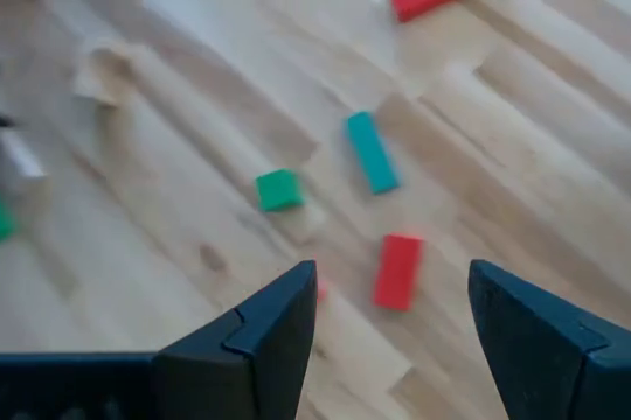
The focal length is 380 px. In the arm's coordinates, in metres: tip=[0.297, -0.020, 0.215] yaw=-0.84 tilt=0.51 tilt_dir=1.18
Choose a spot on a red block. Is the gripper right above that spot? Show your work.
Red block: pixel (402, 246)
Spot straight below the gripper: (435, 257)
Gap right in the picture: about -0.027 m
Gap up in the picture: about 0.009 m
Picture right, in the arm's axes = (cos(yaw), sin(yaw)) = (cos(-0.84), sin(-0.84)) = (0.667, -0.745)
Picture up, in the arm's axes = (-sin(yaw), cos(yaw)) = (0.745, 0.667)
Move = gap right * picture right + gap up * picture up = -0.027 * (0.667, -0.745) + 0.009 * (0.745, 0.667) = (-0.011, 0.026) m
Goal = tip + move = (0.297, -0.020) + (-0.011, 0.026) = (0.286, 0.006) m
Distance to move = sqrt((-0.011)^2 + 0.026^2) = 0.028 m
Lined up (within 0.02 m)? 0.028 >= 0.02, so no
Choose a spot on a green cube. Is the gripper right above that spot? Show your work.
Green cube: pixel (279, 193)
Spot straight below the gripper: (435, 257)
Gap right in the picture: about -0.130 m
Gap up in the picture: about 0.056 m
Picture right, in the arm's axes = (cos(yaw), sin(yaw)) = (cos(-0.84), sin(-0.84)) = (0.667, -0.745)
Picture up, in the arm's axes = (-sin(yaw), cos(yaw)) = (0.745, 0.667)
Move = gap right * picture right + gap up * picture up = -0.130 * (0.667, -0.745) + 0.056 * (0.745, 0.667) = (-0.045, 0.134) m
Goal = tip + move = (0.297, -0.020) + (-0.045, 0.134) = (0.252, 0.114) m
Distance to move = sqrt((-0.045)^2 + 0.134^2) = 0.141 m
Lined up (within 0.02 m)? 0.141 >= 0.02, so no
